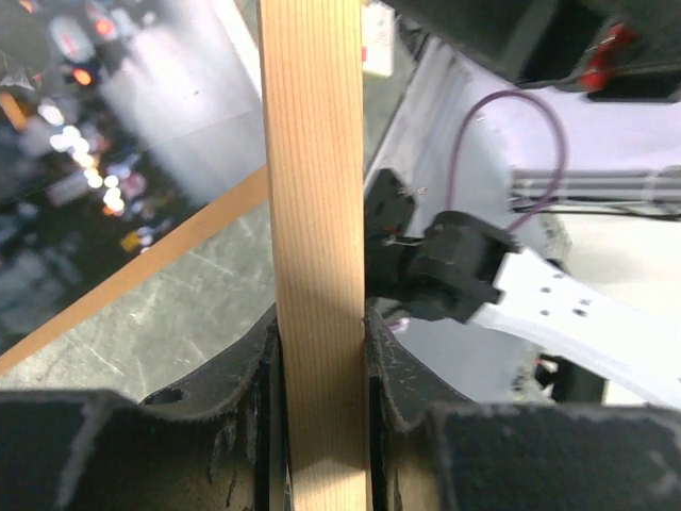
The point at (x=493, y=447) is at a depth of 3.1 cm.
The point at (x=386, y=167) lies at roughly 48.7 cm from the camera.
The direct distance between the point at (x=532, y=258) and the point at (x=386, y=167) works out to 18.7 cm.
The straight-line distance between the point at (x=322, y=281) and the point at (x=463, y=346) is 58.7 cm.
